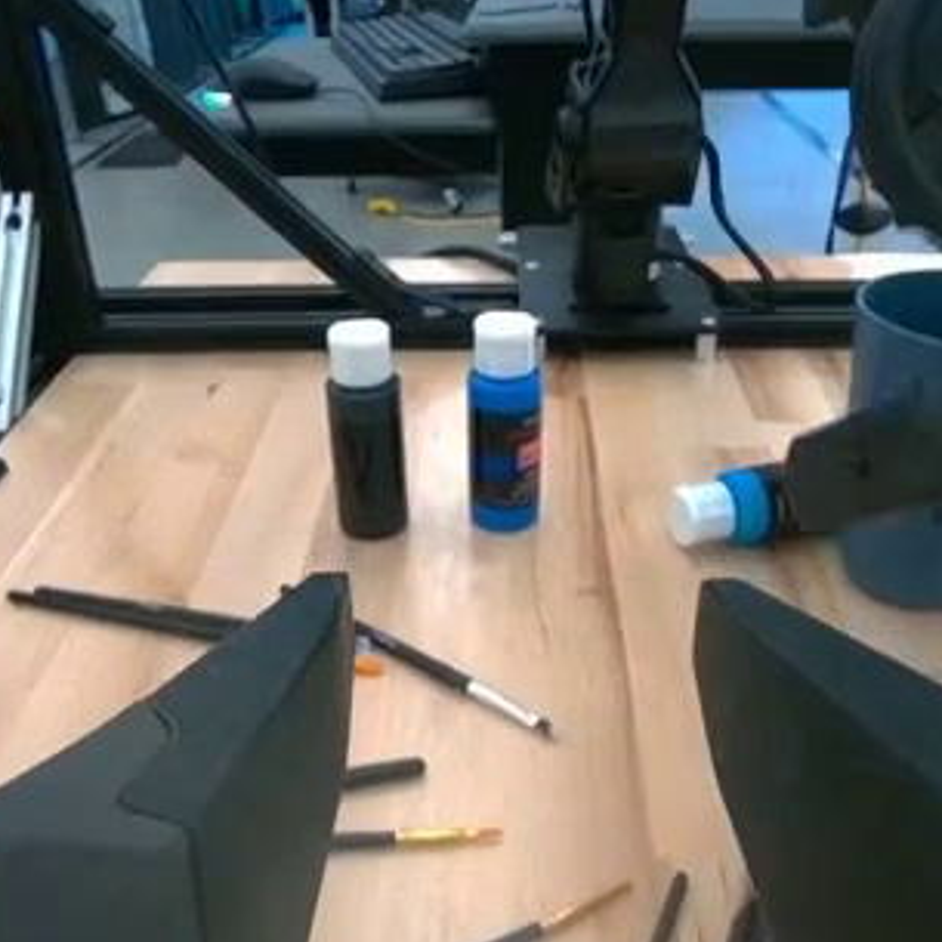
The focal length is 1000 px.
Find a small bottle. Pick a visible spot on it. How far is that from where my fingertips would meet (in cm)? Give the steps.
Where the fingertips would meet: at (543, 670), depth ≈ 10.9 cm
Small bottle: at (362, 390), depth ≈ 43.2 cm
Forward = object depth − fingertip depth = 43.2 − 10.9 = 32.3 cm
Right of the fingertips ≈ -4.6 cm
Down from the fingertips ≈ -6.6 cm
Straight-line distance = √(forward² + right² + down²) = √(32.3² + (-4.6)² + (-6.6)²) = 33.3 cm
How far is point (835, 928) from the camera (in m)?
0.08
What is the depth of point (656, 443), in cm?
54.0
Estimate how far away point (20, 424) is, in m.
0.58
